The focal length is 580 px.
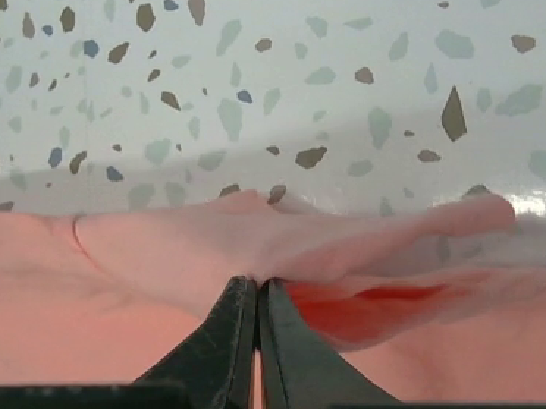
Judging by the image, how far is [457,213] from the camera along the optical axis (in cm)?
28.0

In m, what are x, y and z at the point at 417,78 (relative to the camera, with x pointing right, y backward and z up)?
(0.074, -0.300, 0.065)

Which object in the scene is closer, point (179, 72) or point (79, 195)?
point (179, 72)

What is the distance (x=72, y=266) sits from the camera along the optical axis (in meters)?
0.379

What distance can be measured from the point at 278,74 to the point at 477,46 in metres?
0.109

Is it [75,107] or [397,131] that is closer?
[397,131]

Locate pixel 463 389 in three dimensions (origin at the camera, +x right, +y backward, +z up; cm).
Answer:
(9.0, -27.0, -8.7)

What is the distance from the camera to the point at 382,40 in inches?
12.17

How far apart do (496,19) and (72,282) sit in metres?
0.300

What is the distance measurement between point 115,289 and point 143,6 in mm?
187

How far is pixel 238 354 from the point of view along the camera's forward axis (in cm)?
9.3

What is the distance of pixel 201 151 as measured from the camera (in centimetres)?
35.7

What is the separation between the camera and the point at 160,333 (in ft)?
1.176

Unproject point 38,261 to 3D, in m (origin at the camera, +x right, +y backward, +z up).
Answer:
(-0.161, -0.392, -0.039)

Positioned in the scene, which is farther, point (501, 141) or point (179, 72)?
point (179, 72)

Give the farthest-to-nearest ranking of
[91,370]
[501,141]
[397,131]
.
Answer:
[91,370], [397,131], [501,141]

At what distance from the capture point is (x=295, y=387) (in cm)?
7.8

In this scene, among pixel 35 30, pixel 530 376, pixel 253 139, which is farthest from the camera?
pixel 35 30

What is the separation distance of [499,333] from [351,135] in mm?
125

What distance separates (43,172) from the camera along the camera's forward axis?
1.369 ft

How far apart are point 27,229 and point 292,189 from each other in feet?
0.619

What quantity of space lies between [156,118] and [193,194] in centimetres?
5.8

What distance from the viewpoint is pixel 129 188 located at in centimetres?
38.1
